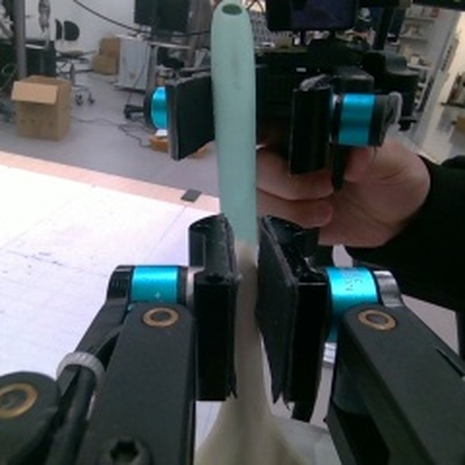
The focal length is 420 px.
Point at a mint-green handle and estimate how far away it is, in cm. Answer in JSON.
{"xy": [231, 61], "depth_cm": 12.1}
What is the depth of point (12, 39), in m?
3.285
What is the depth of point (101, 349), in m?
0.069
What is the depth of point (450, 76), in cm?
421.3
